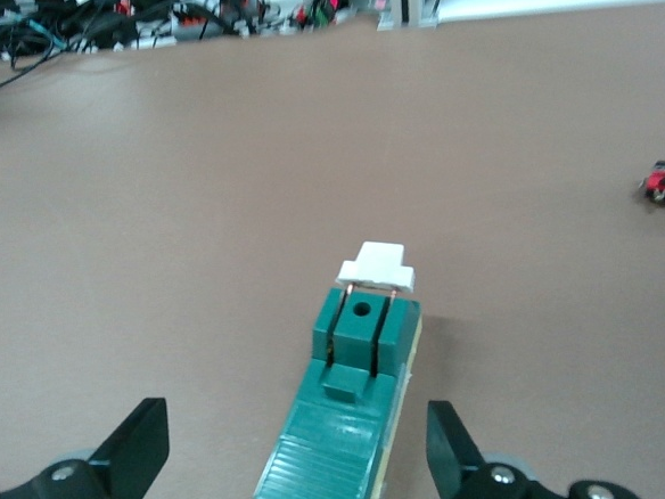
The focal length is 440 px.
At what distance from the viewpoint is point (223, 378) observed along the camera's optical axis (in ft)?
0.823

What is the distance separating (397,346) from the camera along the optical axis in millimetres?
199

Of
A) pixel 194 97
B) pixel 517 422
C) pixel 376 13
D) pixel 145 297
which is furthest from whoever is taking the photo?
pixel 376 13

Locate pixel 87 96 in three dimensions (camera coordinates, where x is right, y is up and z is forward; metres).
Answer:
(-0.360, 0.225, 0.640)

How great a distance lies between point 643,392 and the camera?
0.685 ft

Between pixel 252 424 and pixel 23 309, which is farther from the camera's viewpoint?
pixel 23 309

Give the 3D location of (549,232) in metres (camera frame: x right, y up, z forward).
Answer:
(0.144, 0.011, 0.294)

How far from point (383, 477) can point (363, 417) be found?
28mm

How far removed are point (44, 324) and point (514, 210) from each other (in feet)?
1.125

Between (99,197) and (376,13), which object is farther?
(376,13)

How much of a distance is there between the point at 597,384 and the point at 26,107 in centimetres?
77.7

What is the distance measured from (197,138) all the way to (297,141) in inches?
4.77

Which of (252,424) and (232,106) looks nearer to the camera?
(252,424)

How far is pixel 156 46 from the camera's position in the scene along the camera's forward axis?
76.9cm

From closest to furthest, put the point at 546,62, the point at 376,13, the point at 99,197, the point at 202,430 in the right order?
the point at 202,430 < the point at 99,197 < the point at 546,62 < the point at 376,13

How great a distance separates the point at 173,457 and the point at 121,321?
0.113m

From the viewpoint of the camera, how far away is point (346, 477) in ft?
0.564

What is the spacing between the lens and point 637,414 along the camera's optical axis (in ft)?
0.663

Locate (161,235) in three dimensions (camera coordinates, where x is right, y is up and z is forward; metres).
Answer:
(-0.142, 0.012, 0.361)

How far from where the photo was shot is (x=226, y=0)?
2.551 feet

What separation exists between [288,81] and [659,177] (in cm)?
40.7

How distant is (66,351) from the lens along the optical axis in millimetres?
284

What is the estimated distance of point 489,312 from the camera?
10.06 inches
